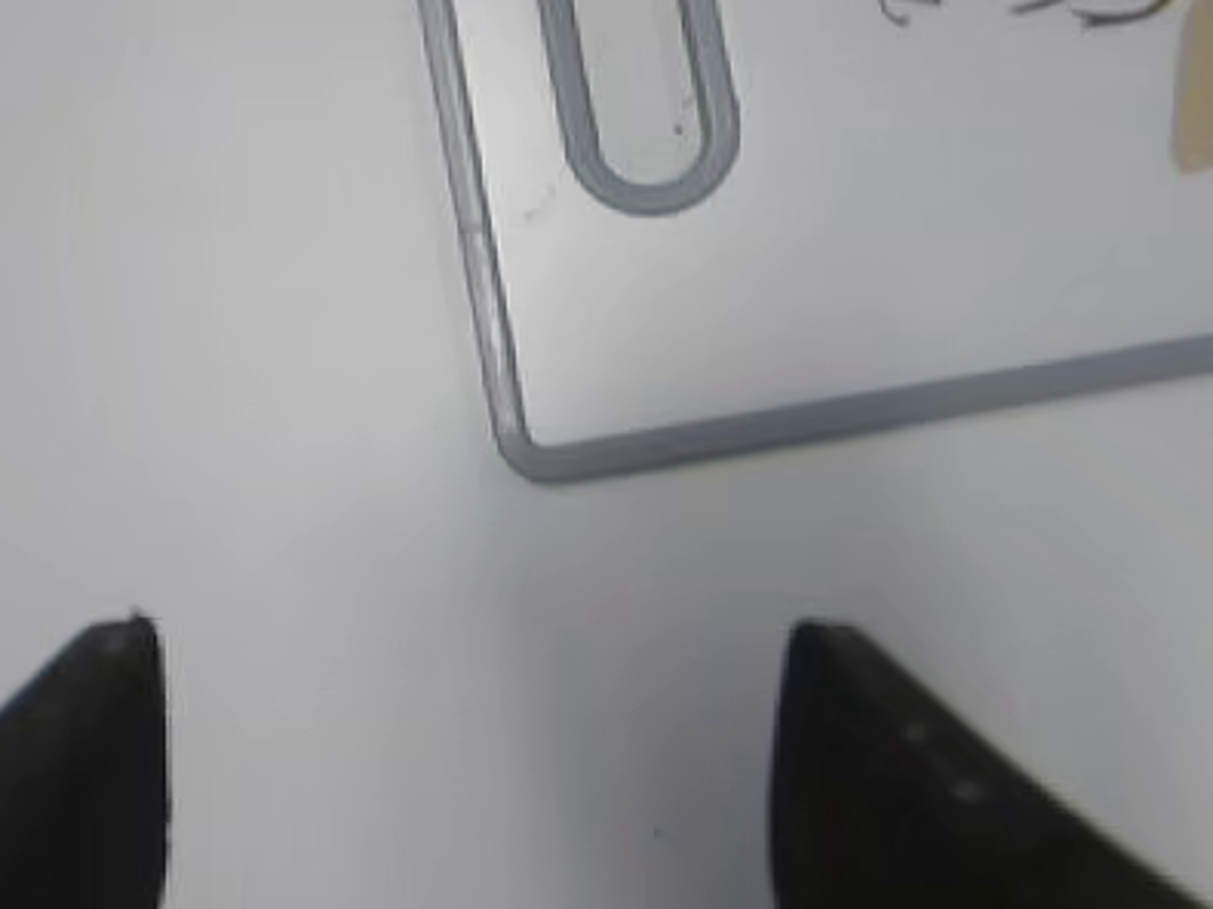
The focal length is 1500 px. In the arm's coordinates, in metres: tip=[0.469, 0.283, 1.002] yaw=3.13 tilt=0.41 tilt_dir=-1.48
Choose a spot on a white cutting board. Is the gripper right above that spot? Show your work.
White cutting board: pixel (956, 198)
Spot straight below the gripper: (500, 528)
Gap right in the picture ≈ 0.103 m
Gap up in the picture ≈ 0.076 m
Picture right, in the arm's axes = (cos(yaw), sin(yaw)) = (cos(3.13), sin(3.13)) = (-1.000, 0.012)
Picture up, in the arm's axes = (-sin(yaw), cos(yaw)) = (-0.012, -1.000)
Move = gap right * picture right + gap up * picture up = 0.103 * (-1.000, 0.012) + 0.076 * (-0.012, -1.000) = (-0.104, -0.075) m
Goal = tip + move = (0.469, 0.283) + (-0.104, -0.075) = (0.365, 0.208) m
Distance to move = sqrt((-0.104)^2 + (-0.075)^2) = 0.128 m
Lined up (within 0.02 m)? 0.128 >= 0.02, so no
